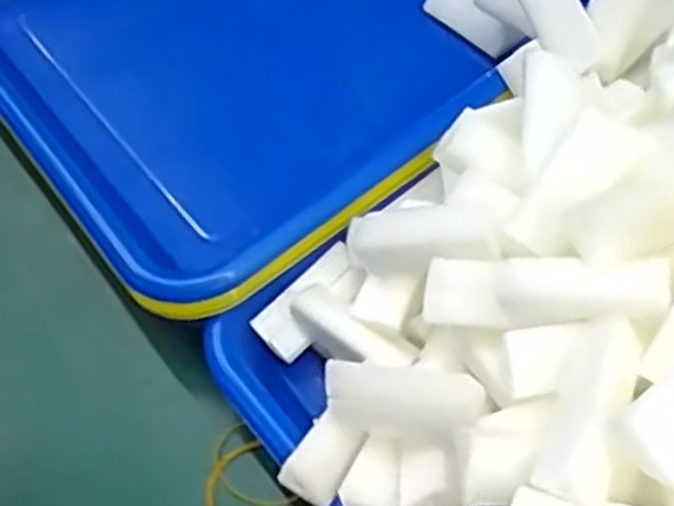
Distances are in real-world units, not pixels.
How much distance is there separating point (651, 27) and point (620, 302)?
0.143 m

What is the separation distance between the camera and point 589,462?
205mm

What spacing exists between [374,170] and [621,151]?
10.1 cm

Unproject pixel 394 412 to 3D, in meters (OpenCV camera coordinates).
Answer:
(0.017, 0.045, 0.253)

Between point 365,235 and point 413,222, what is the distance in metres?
0.016

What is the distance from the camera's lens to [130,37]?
16.77 inches

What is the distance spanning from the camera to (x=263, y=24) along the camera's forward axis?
0.435 m

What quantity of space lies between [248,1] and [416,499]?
0.283 metres

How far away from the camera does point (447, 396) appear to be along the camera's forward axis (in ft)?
0.810

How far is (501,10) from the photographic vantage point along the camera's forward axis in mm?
367

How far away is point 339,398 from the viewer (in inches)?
10.39

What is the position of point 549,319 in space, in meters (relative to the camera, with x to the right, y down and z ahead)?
(0.057, 0.017, 0.234)

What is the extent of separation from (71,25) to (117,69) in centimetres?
3.7

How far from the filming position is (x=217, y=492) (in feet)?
1.030

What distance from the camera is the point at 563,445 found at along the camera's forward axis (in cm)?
20.8

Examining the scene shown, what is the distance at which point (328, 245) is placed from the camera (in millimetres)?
323

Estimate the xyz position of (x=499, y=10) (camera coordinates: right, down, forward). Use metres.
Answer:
(0.070, -0.104, 0.367)
